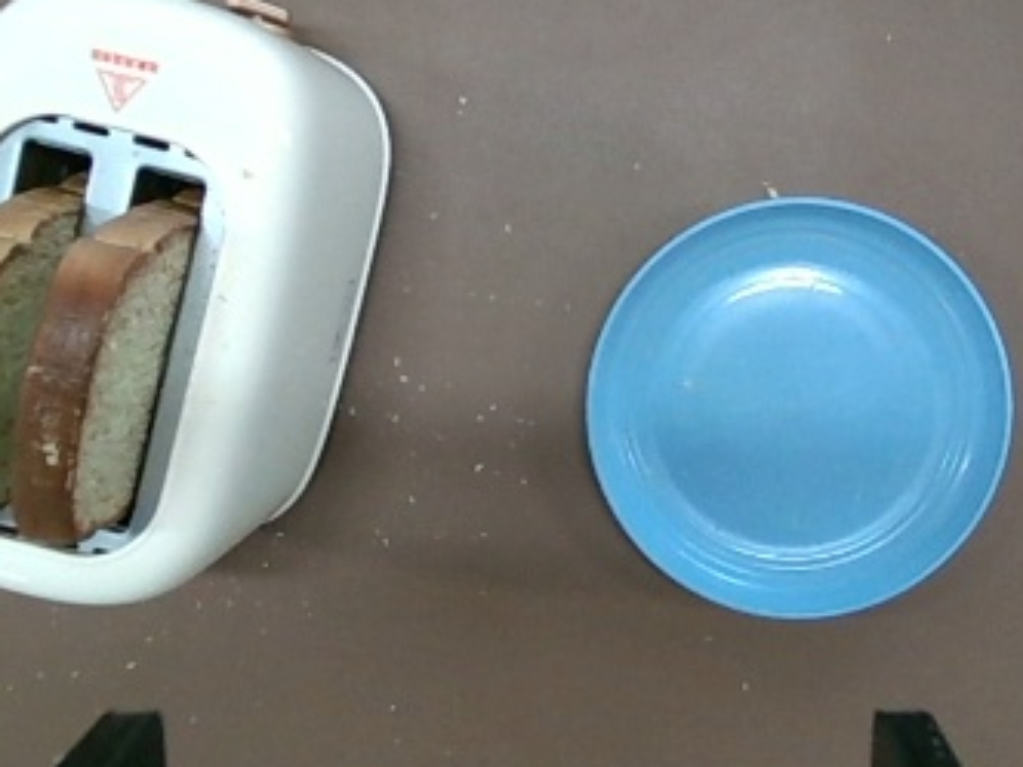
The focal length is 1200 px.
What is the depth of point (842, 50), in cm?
57.4
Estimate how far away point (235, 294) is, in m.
0.42
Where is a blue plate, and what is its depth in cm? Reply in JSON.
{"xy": [796, 377], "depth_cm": 57.4}
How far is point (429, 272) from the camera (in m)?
0.58
